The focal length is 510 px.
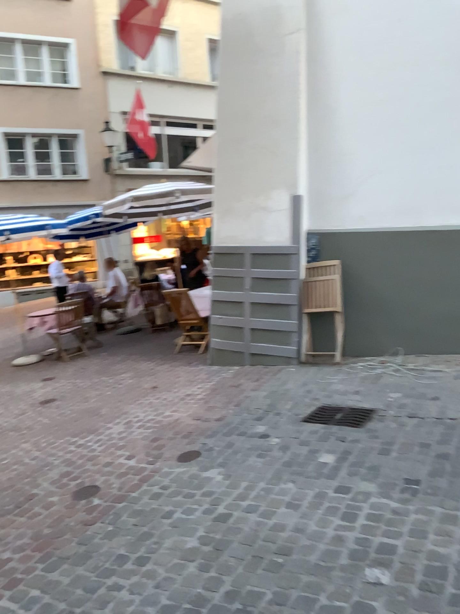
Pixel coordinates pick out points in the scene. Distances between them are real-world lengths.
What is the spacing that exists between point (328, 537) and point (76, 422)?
2.90 meters

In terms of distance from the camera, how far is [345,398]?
4.18 metres

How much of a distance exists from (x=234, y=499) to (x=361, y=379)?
2.13 metres

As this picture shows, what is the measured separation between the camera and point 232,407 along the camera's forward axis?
4.34 meters

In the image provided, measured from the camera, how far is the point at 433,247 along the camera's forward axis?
4.77 meters

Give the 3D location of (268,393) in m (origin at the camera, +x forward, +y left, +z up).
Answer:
(4.56, -0.35, -0.83)

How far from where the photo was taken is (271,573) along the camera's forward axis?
7.15 ft

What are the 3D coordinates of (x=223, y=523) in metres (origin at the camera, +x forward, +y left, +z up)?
(2.61, 0.03, -1.13)

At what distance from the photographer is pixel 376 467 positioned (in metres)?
2.93

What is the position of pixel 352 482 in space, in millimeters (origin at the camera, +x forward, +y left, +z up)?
(2805, -676, -997)

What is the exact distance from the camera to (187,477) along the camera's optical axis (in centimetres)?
319

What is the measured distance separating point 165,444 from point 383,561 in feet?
6.57

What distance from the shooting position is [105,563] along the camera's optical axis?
7.99 ft

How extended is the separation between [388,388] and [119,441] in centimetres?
221

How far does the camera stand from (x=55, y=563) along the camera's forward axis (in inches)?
98.6

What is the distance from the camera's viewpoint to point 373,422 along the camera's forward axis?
3594 millimetres

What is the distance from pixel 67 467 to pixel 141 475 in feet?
2.16
